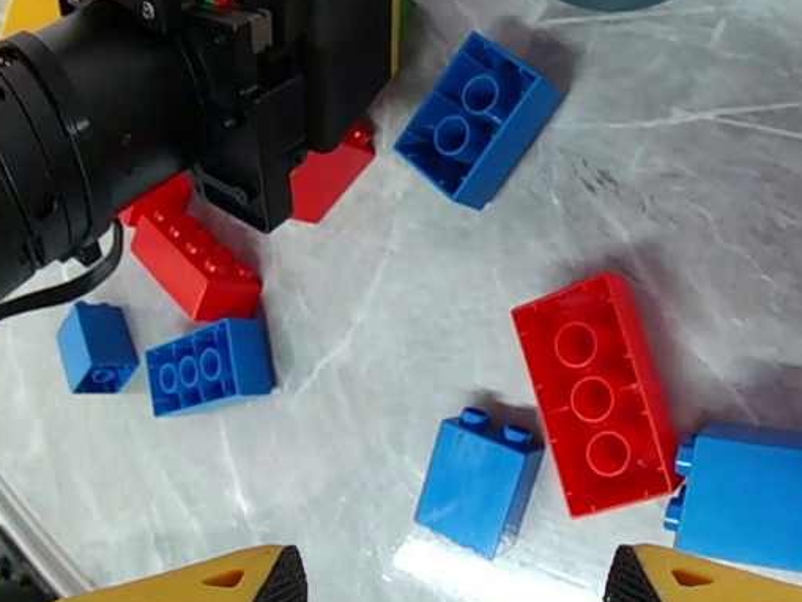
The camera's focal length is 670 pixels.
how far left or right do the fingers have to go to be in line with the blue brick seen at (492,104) That's 1.1 centimeters right.
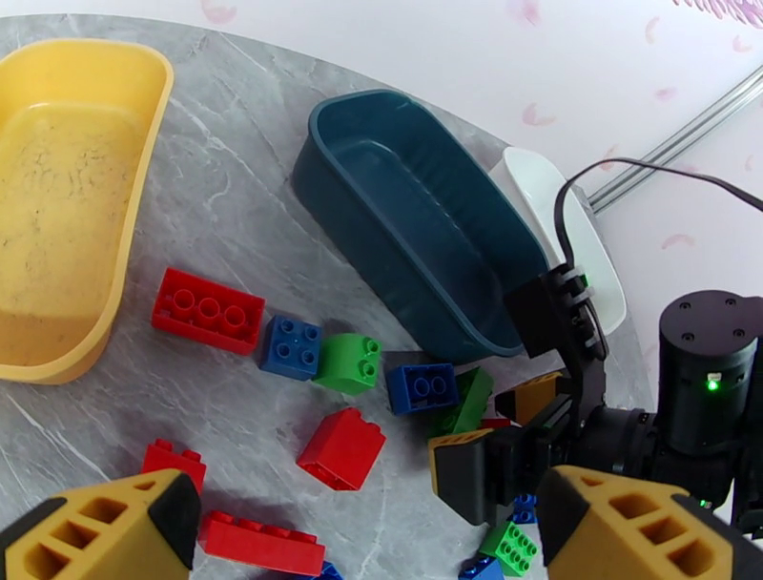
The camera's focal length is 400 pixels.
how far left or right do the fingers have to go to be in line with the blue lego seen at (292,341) That's 4.9 centimeters left.
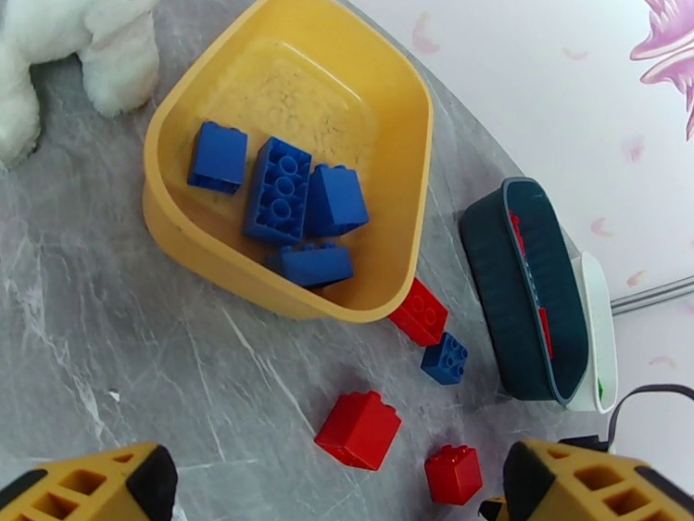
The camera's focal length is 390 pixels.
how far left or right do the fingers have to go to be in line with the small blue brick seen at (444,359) That's 7.9 centimeters right.
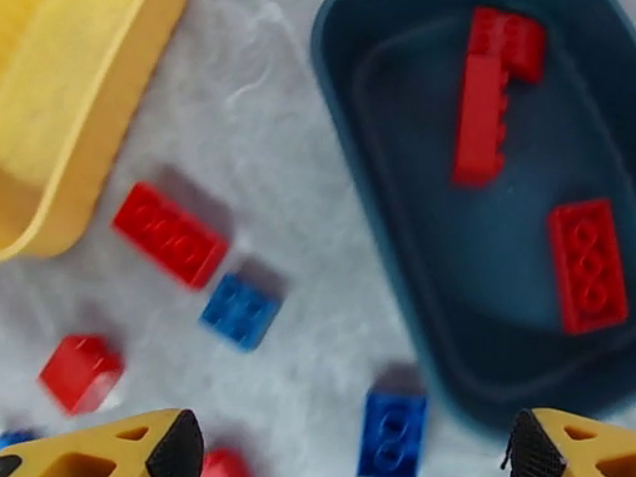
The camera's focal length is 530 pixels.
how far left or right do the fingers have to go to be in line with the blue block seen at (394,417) That's 2.0 centimeters right.
